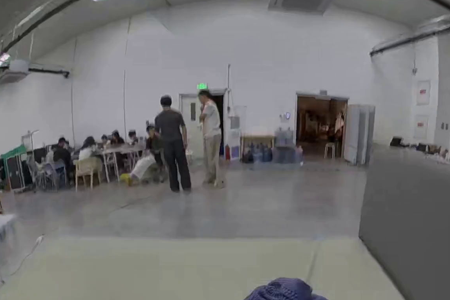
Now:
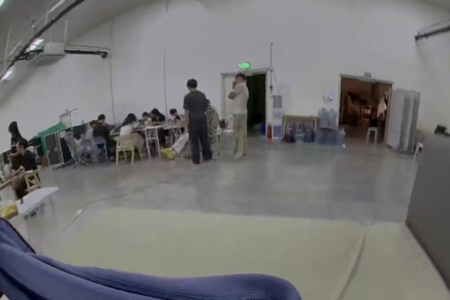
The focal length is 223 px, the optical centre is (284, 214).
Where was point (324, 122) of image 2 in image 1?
[282, 141]
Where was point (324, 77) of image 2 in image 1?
[280, 96]
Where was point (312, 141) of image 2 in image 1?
[270, 160]
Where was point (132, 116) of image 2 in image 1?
[91, 139]
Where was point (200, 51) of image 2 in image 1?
[159, 72]
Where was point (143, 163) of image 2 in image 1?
[103, 188]
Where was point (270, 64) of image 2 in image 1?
[227, 85]
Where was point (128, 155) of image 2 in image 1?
[88, 180]
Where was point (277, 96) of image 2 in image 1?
[234, 117]
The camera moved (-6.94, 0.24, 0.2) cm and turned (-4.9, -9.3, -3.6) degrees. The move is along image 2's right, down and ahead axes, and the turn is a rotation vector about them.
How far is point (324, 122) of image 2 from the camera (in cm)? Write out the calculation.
In image 1: (282, 141)
Lens distortion: too large to triangulate
Depth ≈ 586.3 cm
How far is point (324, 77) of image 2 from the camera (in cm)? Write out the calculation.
In image 1: (280, 96)
Lens distortion: too large to triangulate
Depth ≈ 559.4 cm
